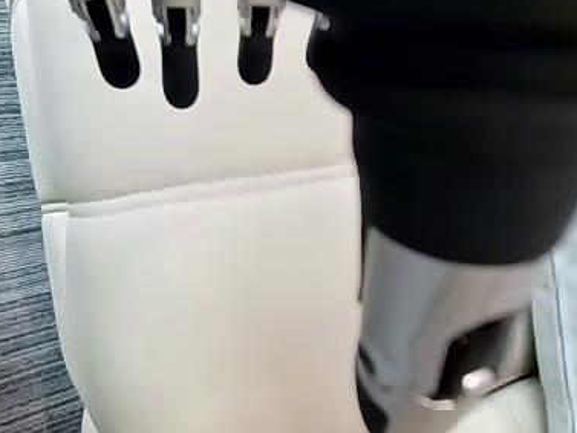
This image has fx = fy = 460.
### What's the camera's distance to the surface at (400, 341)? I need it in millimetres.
about 78 mm

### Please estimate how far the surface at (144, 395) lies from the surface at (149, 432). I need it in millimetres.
about 23 mm

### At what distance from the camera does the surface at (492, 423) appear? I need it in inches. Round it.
about 16 in

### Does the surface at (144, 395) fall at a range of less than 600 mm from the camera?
yes

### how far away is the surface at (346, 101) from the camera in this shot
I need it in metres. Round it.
about 0.06 m

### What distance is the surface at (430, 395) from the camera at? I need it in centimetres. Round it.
about 8 cm

